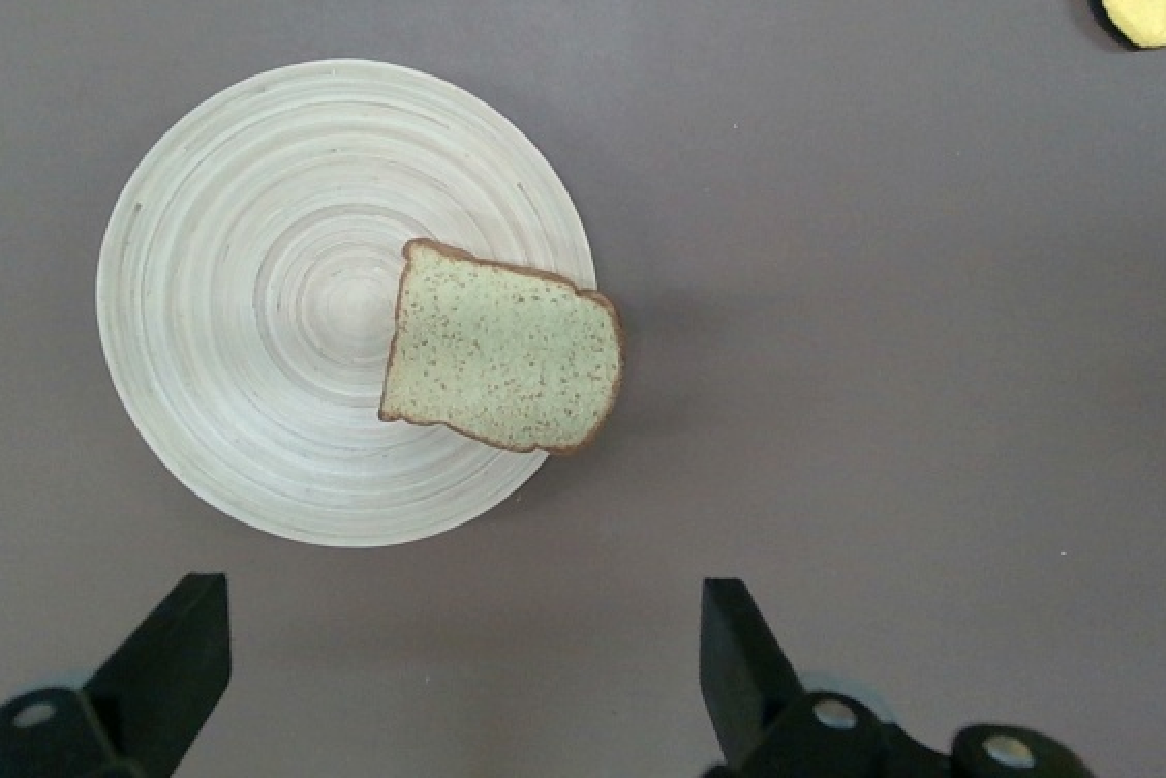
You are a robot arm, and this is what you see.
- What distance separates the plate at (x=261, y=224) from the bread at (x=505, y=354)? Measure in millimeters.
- It comes to 170 mm.
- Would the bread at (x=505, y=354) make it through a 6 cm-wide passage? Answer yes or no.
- No
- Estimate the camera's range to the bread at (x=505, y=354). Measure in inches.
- Approximately 18.9 in.
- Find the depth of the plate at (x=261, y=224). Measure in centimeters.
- I'd estimate 49.2 cm.
